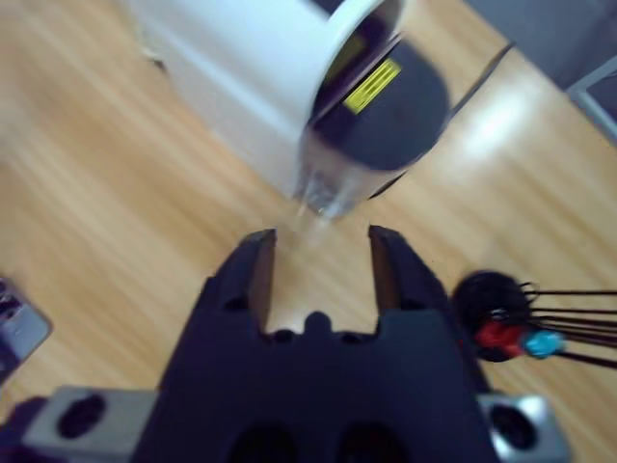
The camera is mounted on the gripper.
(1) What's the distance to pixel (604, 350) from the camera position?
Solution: 14.9 in
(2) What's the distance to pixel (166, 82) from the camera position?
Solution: 13.6 in
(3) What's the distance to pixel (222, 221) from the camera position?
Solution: 13.0 in
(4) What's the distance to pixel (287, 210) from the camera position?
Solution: 13.6 in
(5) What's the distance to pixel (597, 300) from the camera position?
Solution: 15.3 in
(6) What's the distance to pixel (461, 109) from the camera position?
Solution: 15.7 in
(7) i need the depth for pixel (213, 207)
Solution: 13.1 in
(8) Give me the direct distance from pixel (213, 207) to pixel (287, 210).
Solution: 3.4 in
